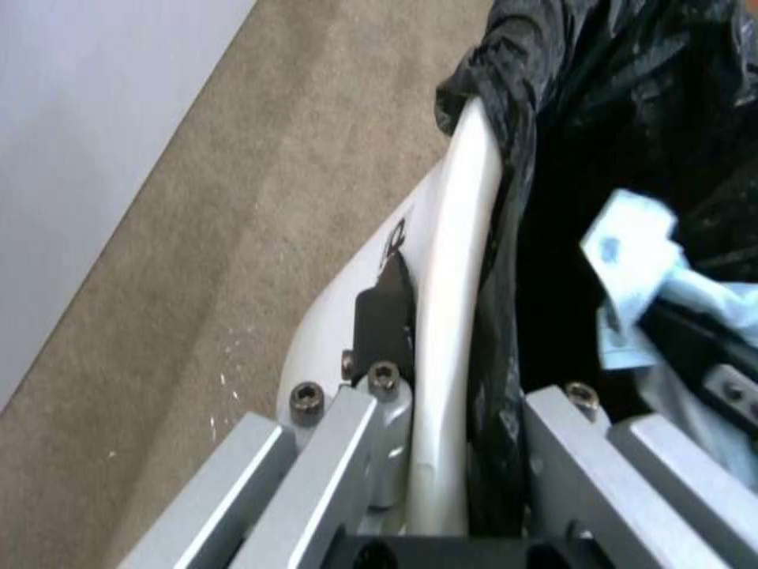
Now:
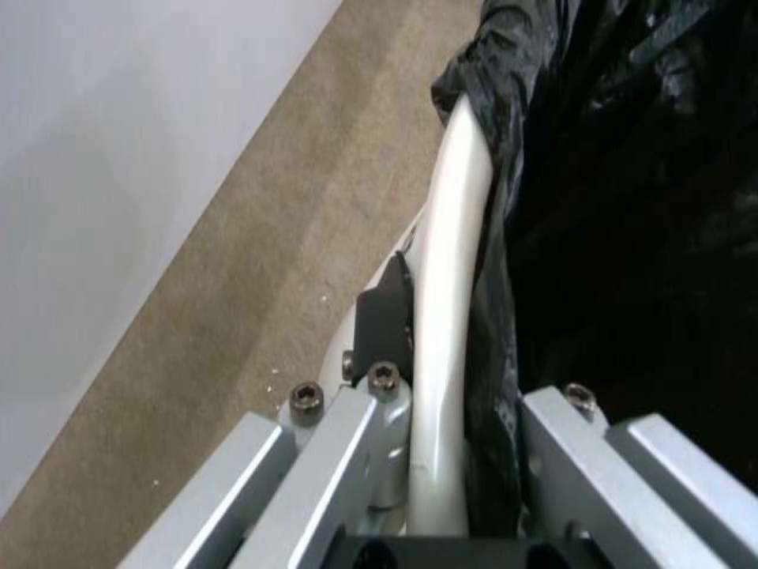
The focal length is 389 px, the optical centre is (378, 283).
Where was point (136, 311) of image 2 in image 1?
[79, 284]
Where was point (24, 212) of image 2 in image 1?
out of view
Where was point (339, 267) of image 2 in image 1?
[297, 223]
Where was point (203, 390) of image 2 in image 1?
[158, 358]
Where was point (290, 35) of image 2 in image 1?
out of view
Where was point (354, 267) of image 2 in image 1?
[314, 222]
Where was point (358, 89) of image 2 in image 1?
[310, 40]
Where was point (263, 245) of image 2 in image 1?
[215, 206]
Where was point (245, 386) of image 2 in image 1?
[203, 349]
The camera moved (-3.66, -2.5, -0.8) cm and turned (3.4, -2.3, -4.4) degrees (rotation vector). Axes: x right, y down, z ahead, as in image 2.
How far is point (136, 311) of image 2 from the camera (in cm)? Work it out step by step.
Same point in image 1: (79, 284)
Lens distortion: small
With the camera's turn undone = (79, 284) rotated by (-3.4, 2.3, 4.4) degrees = (103, 285)
Shift in x = 103 − 136 = -33 px
Pixels from centre = 103 − 378 = -275 px
Depth = (focal length × move right − pixels from centre × move ahead) / shift = (389 × (-3.66) − (-275) × (-0.8)) / (-33) = (-1423.74 − 220) / (-33) = -1643.74 / (-33) = 49.8 cm
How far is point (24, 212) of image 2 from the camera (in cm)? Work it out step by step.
Same point in image 1: out of view, so can't triangulate
Estimated depth ≈ 28.2 cm
